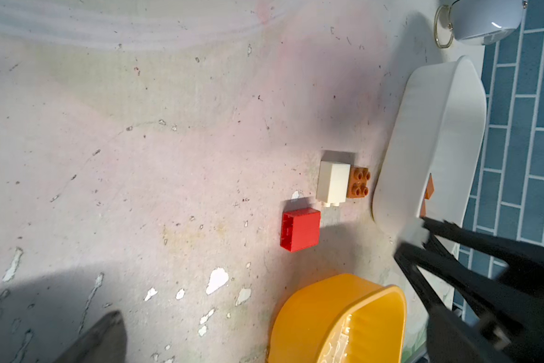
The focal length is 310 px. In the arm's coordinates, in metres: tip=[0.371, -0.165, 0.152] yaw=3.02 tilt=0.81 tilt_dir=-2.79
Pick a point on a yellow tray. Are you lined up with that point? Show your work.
Yellow tray: at (344, 303)
Going straight down, the gripper lands at: (117, 206)
Gap right in the picture ≈ 0.169 m
Gap up in the picture ≈ -0.110 m
Picture right, in the arm's axes = (cos(yaw), sin(yaw)) = (cos(3.02), sin(3.02)) = (-0.993, 0.121)
Picture up, in the arm's axes = (-sin(yaw), cos(yaw)) = (-0.121, -0.993)
Move = gap right * picture right + gap up * picture up = 0.169 * (-0.993, 0.121) + (-0.110) * (-0.121, -0.993) = (-0.155, 0.130) m
New position = tip + move = (0.371, -0.165) + (-0.155, 0.130) = (0.216, -0.035) m
Distance to move = sqrt((-0.155)^2 + 0.130^2) = 0.202 m
Lined up (within 0.02 m)? 0.202 >= 0.02, so no
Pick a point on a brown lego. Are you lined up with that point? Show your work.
Brown lego: at (359, 175)
Going straight down, the gripper lands at: (117, 206)
Gap right in the picture ≈ 0.239 m
Gap up in the picture ≈ -0.017 m (measured in the arm's xy plane; from this camera angle, the point appears above the landing spot)
Picture right, in the arm's axes = (cos(yaw), sin(yaw)) = (cos(3.02), sin(3.02)) = (-0.993, 0.121)
Picture up, in the arm's axes = (-sin(yaw), cos(yaw)) = (-0.121, -0.993)
Move = gap right * picture right + gap up * picture up = 0.239 * (-0.993, 0.121) + (-0.017) * (-0.121, -0.993) = (-0.235, 0.046) m
New position = tip + move = (0.371, -0.165) + (-0.235, 0.046) = (0.136, -0.119) m
Distance to move = sqrt((-0.235)^2 + 0.046^2) = 0.239 m
Lined up (within 0.02 m)? 0.239 >= 0.02, so no
